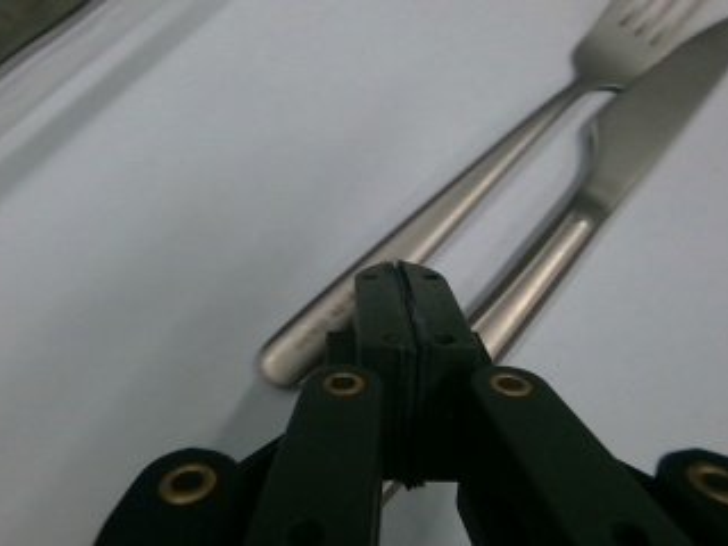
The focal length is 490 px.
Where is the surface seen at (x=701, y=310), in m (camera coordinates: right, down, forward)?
(0.084, 0.009, 0.123)

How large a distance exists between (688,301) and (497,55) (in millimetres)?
90

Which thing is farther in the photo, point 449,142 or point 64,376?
point 449,142

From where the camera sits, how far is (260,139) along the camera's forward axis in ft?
0.445

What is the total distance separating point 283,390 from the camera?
10.8 centimetres

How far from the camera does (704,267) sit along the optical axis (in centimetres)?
12.9

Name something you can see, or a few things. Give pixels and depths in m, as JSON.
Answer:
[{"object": "steel fork", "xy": [462, 205], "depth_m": 0.130}]

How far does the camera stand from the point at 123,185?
0.416ft

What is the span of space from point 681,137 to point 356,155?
9.7 centimetres

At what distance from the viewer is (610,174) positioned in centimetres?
13.7

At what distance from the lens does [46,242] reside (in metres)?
0.118

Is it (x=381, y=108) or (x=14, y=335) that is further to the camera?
(x=381, y=108)

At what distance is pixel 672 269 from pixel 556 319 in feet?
0.118

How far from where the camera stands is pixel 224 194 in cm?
12.8

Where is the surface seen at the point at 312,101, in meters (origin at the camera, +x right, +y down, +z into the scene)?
(-0.015, -0.050, 0.143)

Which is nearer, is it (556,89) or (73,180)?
(73,180)

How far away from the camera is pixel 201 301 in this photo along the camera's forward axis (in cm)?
11.5

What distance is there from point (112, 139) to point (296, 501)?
120 mm
